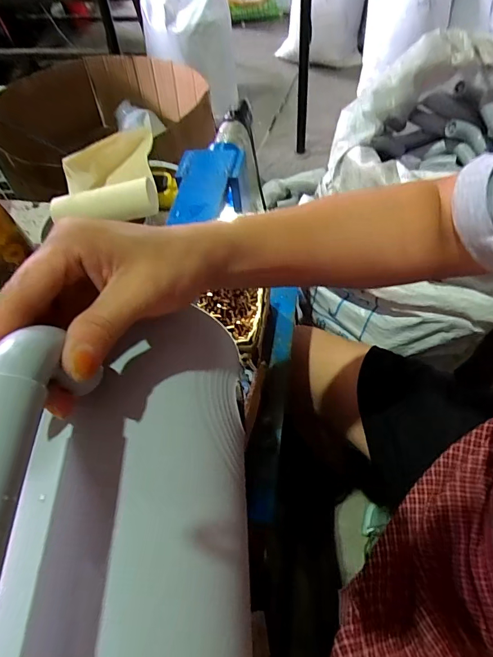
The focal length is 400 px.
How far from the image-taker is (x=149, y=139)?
604 mm

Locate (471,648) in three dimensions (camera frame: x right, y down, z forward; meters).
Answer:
(0.199, 0.283, 0.354)

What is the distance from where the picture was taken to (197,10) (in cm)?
150.6

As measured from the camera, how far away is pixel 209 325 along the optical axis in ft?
0.973

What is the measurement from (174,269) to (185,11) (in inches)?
67.76

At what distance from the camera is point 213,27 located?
1.704m

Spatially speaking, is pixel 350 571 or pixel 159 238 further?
pixel 350 571

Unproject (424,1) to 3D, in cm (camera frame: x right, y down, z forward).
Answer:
(85.2, -156.8, 192.2)

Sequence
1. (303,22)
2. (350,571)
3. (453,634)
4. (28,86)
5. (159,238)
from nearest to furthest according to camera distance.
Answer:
(159,238) < (453,634) < (350,571) < (28,86) < (303,22)

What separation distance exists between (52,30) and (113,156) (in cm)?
229.1

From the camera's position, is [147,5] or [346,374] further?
[147,5]

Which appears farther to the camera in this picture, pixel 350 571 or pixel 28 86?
pixel 28 86

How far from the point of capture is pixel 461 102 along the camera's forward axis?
0.708 metres

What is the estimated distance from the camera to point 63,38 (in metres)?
2.270

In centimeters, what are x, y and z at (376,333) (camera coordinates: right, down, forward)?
(21.6, 0.9, 66.3)

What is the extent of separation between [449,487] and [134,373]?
0.365m

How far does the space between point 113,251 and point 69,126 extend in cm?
141.1

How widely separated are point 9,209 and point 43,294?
2.122 ft

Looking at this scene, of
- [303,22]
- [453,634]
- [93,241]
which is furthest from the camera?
[303,22]

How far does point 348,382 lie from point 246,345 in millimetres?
234

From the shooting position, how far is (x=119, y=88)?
132.1 cm

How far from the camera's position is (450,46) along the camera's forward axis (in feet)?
1.957

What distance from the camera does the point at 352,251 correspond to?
30.2 centimetres
